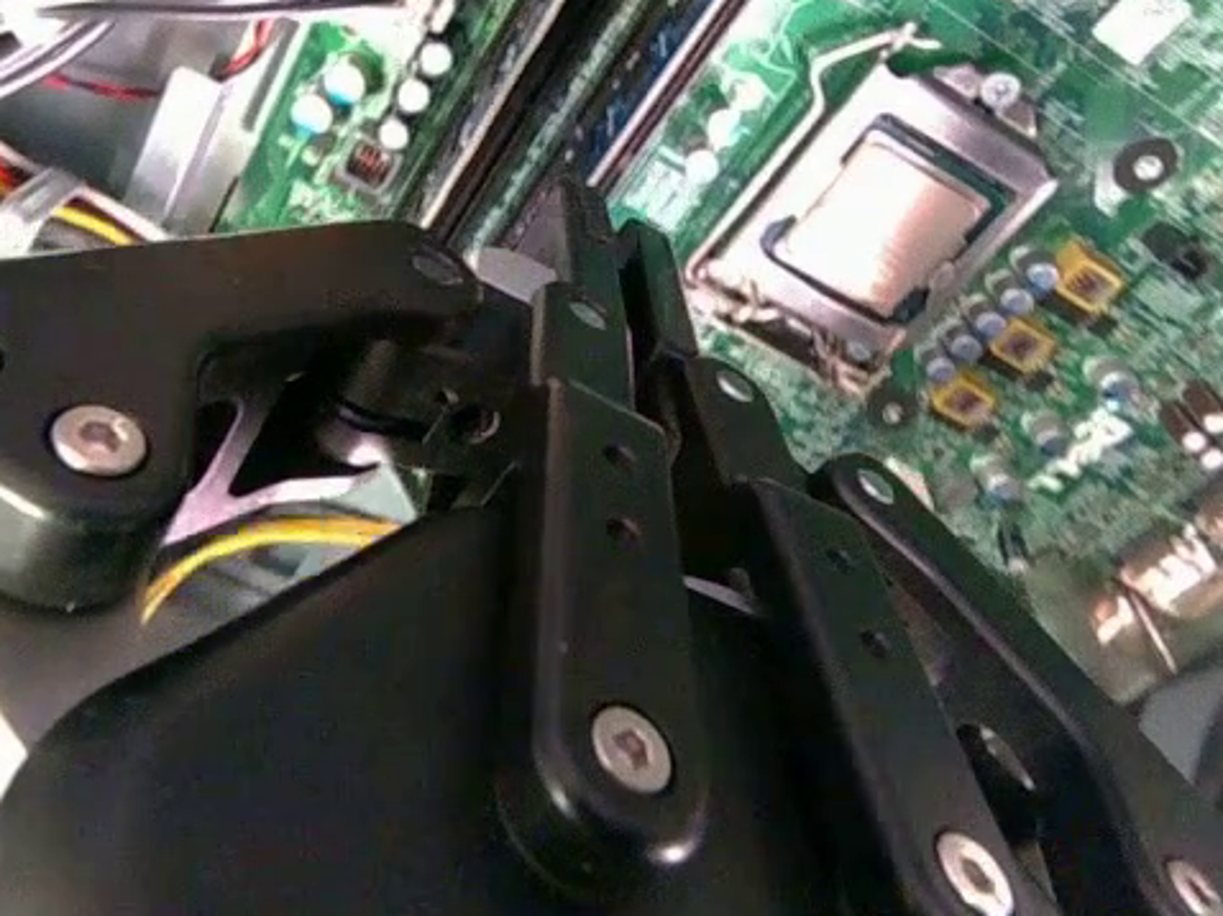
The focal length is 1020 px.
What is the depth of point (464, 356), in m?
0.114
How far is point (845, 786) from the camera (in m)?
0.072
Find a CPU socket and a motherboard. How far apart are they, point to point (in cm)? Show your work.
CPU socket: pixel (873, 216), depth ≈ 20.4 cm
Motherboard: pixel (960, 72), depth ≈ 18.9 cm
Offset across the image ≈ 2.8 cm
Depth offset = 20.4 − 18.9 = 1.5 cm
Total distance = √(offset across the image² + depth offset²) = √(2.8² + 1.5²) = 3.2 cm
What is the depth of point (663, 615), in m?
0.078
